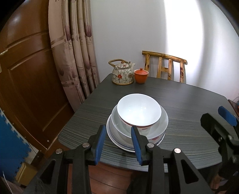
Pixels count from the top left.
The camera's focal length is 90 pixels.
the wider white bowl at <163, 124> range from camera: 20.8 cm
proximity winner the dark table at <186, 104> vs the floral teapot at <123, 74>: The dark table
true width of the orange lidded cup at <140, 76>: 8.3 cm
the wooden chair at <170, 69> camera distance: 64.5 cm
